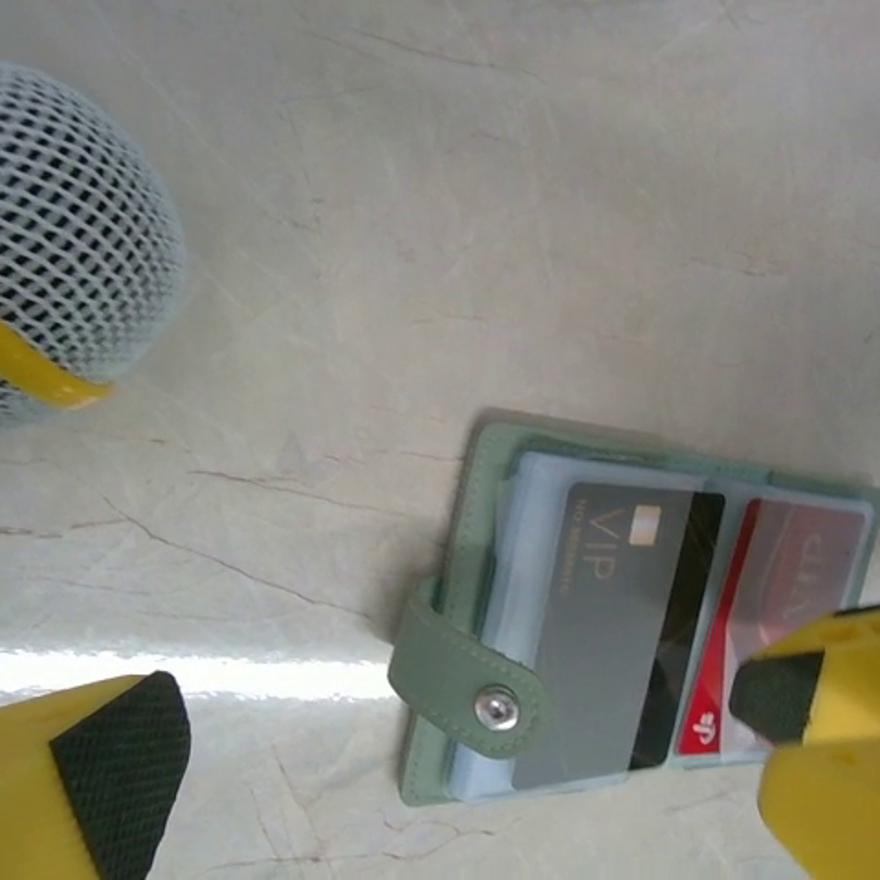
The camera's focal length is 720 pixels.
Spin the picture half a turn in its own plane. Which side of the dark VIP credit card at (635, 558) is the red credit card at (796, 550) on then, left or right? left
If the dark VIP credit card at (635, 558) slid into the red credit card at (796, 550), which way would the red credit card at (796, 550) get knocked from the camera's view, left or right? right
